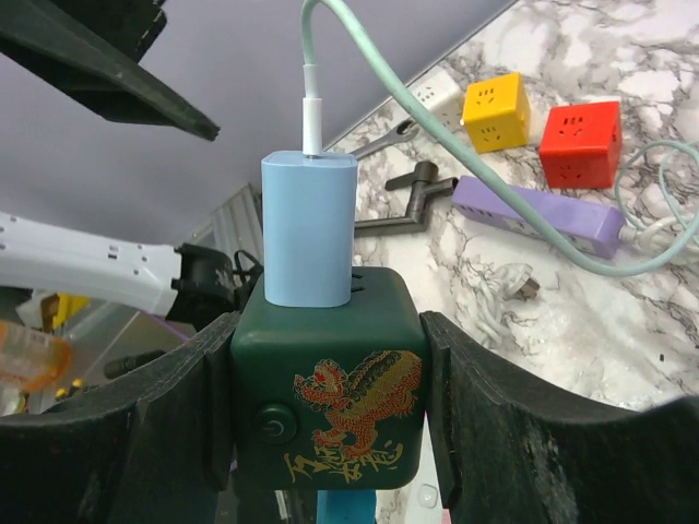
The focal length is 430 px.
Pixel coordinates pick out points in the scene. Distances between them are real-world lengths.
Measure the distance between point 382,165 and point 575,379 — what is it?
369mm

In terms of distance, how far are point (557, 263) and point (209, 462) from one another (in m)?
0.385

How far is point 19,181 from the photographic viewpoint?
24.53 inches

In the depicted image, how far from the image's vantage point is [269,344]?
112mm

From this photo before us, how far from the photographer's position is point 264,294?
132 millimetres

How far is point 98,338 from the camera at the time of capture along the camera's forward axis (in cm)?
77.3

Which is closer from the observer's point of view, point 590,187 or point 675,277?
point 675,277

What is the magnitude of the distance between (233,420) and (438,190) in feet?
1.368

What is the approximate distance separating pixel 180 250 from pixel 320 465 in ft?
1.318

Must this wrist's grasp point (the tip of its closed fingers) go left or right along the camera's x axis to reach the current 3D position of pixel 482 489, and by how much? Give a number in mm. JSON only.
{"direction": "right", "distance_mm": 29}

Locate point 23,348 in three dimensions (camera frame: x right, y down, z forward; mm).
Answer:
(-563, 145, 725)

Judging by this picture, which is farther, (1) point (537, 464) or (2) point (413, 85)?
(2) point (413, 85)

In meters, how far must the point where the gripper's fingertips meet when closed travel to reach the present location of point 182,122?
0.099

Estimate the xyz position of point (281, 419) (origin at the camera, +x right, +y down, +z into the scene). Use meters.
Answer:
(-0.019, 0.042, 0.115)

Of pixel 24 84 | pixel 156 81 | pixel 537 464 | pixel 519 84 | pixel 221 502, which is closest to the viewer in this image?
pixel 537 464

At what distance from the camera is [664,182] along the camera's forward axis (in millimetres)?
388

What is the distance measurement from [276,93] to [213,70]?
0.097 meters

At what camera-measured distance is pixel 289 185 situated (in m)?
0.115

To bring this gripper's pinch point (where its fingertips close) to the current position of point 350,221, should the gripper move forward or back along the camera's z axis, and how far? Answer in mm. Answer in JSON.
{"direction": "back", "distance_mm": 25}

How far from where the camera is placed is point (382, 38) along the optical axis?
64.8cm

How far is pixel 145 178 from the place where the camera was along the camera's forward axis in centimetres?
68.7

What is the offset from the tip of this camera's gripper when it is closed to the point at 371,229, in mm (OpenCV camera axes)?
(30, -62, 379)

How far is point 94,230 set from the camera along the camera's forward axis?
720mm

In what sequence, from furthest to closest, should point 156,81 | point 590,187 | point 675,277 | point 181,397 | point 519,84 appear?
point 519,84
point 590,187
point 675,277
point 156,81
point 181,397

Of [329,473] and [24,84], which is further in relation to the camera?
[24,84]

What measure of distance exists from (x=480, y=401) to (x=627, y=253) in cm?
37.4

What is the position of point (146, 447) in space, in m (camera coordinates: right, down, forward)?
(-0.034, 0.030, 0.070)
